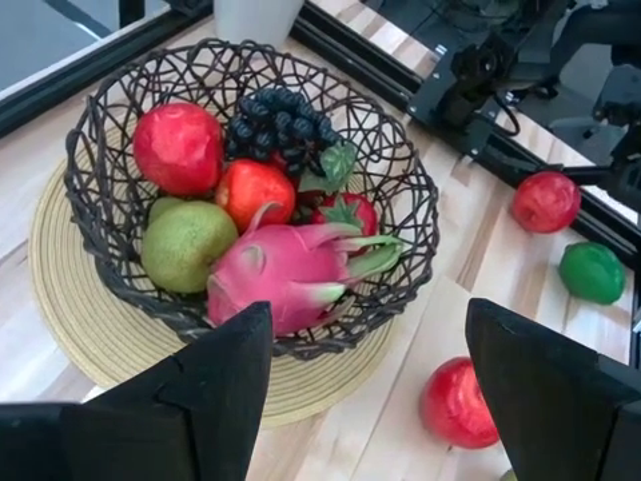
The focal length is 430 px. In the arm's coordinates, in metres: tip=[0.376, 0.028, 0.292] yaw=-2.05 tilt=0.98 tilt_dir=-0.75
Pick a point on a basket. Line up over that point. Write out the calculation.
Basket: at (202, 74)
Where the gripper would land: (209, 459)
Error right in the image: about -0.069 m
Error up in the image: about 0.332 m
Image right, in the arm's axes = (cos(yaw), sin(yaw)) = (cos(-2.05), sin(-2.05)) = (-0.461, -0.887)
Image up, in the arm's axes = (-sin(yaw), cos(yaw)) = (0.887, -0.461)
Move = error right * image right + error up * image up = -0.069 * (-0.461, -0.887) + 0.332 * (0.887, -0.461) = (0.326, -0.092) m
Target = tip + move = (0.376, 0.028) + (0.326, -0.092) = (0.702, -0.064) m
Distance to move = sqrt(0.326^2 + (-0.092)^2) = 0.339 m
Lined up before moving (within 0.02 m)? 0.339 >= 0.02, so no
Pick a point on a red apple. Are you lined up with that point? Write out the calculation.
Red apple: at (179, 154)
Where the gripper would land: (209, 459)
Error right in the image: about -0.070 m
Error up in the image: about 0.216 m
Image right, in the arm's axes = (cos(yaw), sin(yaw)) = (cos(-2.05), sin(-2.05)) = (-0.461, -0.887)
Image up, in the arm's axes = (-sin(yaw), cos(yaw)) = (0.887, -0.461)
Move = error right * image right + error up * image up = -0.070 * (-0.461, -0.887) + 0.216 * (0.887, -0.461) = (0.224, -0.037) m
Target = tip + move = (0.376, 0.028) + (0.224, -0.037) = (0.600, -0.009) m
Distance to move = sqrt(0.224^2 + (-0.037)^2) = 0.227 m
Lined up (within 0.02 m)? 0.227 >= 0.02, so no
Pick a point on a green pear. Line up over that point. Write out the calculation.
Green pear: at (190, 234)
Where the gripper would land: (209, 459)
Error right in the image: about -0.048 m
Error up in the image: about 0.149 m
Image right, in the arm's axes = (cos(yaw), sin(yaw)) = (cos(-2.05), sin(-2.05)) = (-0.461, -0.887)
Image up, in the arm's axes = (-sin(yaw), cos(yaw)) = (0.887, -0.461)
Move = error right * image right + error up * image up = -0.048 * (-0.461, -0.887) + 0.149 * (0.887, -0.461) = (0.154, -0.026) m
Target = tip + move = (0.376, 0.028) + (0.154, -0.026) = (0.530, 0.002) m
Distance to move = sqrt(0.154^2 + (-0.026)^2) = 0.156 m
Lined up before moving (within 0.02 m)? 0.156 >= 0.02, so no
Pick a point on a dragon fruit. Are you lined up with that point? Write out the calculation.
Dragon fruit: at (289, 266)
Where the gripper would land: (209, 459)
Error right in the image: about 0.024 m
Error up in the image: about 0.116 m
Image right, in the arm's axes = (cos(yaw), sin(yaw)) = (cos(-2.05), sin(-2.05)) = (-0.461, -0.887)
Image up, in the arm's axes = (-sin(yaw), cos(yaw)) = (0.887, -0.461)
Move = error right * image right + error up * image up = 0.024 * (-0.461, -0.887) + 0.116 * (0.887, -0.461) = (0.092, -0.075) m
Target = tip + move = (0.376, 0.028) + (0.092, -0.075) = (0.468, -0.047) m
Distance to move = sqrt(0.092^2 + (-0.075)^2) = 0.119 m
Lined up (within 0.02 m)? 0.119 >= 0.02, so no
